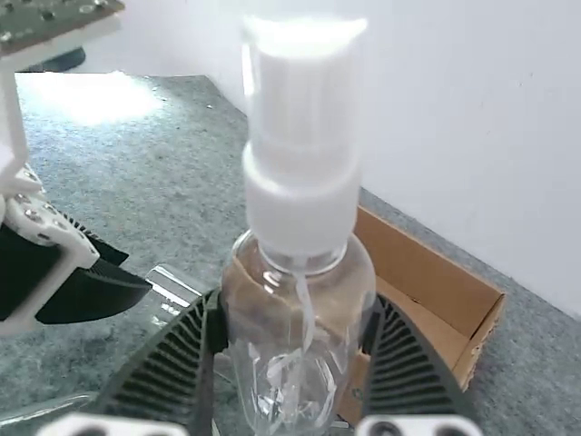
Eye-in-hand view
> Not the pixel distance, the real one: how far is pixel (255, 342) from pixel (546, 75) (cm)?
39 cm
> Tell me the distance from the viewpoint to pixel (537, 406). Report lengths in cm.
30 cm
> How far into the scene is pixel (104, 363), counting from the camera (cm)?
23 cm
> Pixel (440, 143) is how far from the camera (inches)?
18 in
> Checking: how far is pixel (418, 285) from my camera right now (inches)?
14 in
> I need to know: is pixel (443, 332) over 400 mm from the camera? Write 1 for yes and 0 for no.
0
